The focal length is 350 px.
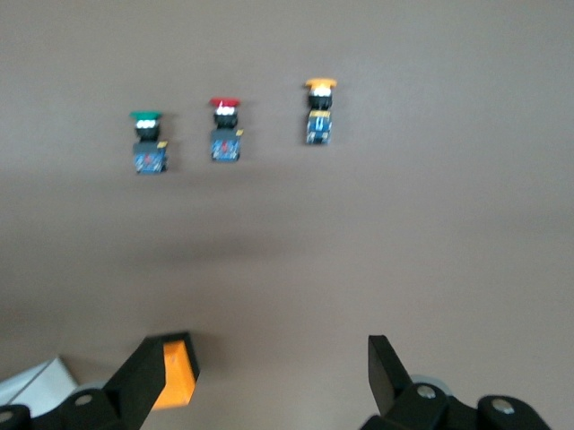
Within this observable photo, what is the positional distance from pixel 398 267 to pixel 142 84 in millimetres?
432

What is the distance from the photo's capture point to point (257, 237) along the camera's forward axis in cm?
49.5

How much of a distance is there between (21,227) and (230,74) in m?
0.367

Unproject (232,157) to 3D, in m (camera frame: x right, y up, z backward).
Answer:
(-0.072, 0.076, -0.445)

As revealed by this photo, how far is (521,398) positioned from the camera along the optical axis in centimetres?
55.7

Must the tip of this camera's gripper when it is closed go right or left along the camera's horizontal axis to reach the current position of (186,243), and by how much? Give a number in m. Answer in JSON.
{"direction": "left", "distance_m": 0.137}

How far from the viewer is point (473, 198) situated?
18.99 inches

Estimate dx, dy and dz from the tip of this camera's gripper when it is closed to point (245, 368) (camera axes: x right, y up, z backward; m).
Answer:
(-0.058, -0.180, -0.380)

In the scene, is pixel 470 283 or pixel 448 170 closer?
pixel 448 170

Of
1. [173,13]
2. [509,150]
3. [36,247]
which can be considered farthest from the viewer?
[36,247]

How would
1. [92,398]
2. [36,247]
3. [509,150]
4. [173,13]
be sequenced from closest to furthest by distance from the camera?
[92,398] → [173,13] → [509,150] → [36,247]

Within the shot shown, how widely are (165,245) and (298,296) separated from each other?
8.14 inches

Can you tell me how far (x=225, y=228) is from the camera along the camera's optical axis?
0.492m

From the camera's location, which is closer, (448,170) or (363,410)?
(448,170)

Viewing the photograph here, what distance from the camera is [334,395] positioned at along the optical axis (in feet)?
1.820

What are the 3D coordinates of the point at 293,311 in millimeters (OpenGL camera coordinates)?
(7, -143, -521)

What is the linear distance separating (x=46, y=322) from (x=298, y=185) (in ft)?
1.432

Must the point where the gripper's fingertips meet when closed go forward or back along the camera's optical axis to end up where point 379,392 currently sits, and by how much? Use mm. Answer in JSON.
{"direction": "back", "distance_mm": 37}

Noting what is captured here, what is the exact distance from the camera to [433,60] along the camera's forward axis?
1.449 ft

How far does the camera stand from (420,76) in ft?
1.465

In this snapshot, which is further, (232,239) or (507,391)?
(507,391)

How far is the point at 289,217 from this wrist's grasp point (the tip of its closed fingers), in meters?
0.330

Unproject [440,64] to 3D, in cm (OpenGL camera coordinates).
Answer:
(19.5, 19.6, -44.3)

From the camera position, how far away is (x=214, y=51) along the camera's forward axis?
17.29 inches

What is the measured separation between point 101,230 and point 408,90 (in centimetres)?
46.3

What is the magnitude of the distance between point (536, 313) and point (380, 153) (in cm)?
34.8

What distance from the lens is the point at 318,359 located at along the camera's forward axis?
1.771 feet
